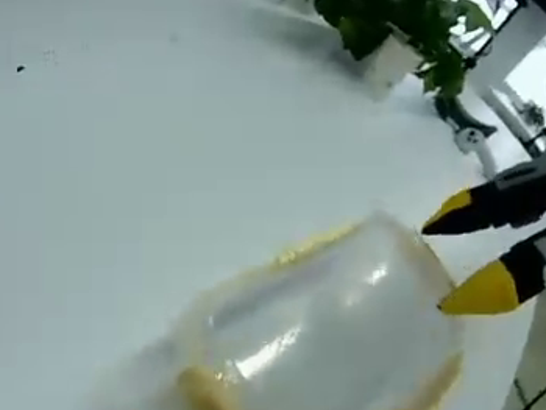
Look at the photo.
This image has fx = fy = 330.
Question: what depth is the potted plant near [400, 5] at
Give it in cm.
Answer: 46.3 centimeters.

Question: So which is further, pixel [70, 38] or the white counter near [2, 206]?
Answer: Pixel [70, 38].

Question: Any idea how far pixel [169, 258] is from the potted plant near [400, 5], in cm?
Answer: 53.9 centimeters.

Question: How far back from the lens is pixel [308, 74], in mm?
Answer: 499 millimeters.

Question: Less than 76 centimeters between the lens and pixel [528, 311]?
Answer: Yep.

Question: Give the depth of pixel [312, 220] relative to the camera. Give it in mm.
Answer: 293 millimeters.

